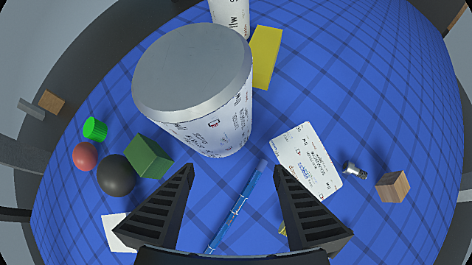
Am I closer to the surface at [319, 89] or to the ball located at [116, 175]?
Answer:
The ball located at [116, 175] sits closer.
For a straight-on approach to the block located at [147, 157], what lateral and vertical repositioning does the gripper need first? (in inches) Roughly is fine.
Answer:
Translate 3 in to the left and 0 in up.
you're the gripper. is the can located at [198, 87] less than 5.2 in from your fingertips? Yes or no?
Answer:
yes
Report the depth value at the bolt located at [353, 170]. (in inches) Roughly is fine.
Answer:
It's 6 in away.
Should the jaws be shifted right to match up with the block located at [264, 54]? Yes or no?
Answer:
yes
In its own camera frame, must the tool tip rise or drop to point straight at the pencil?
Answer:
Direction: down.
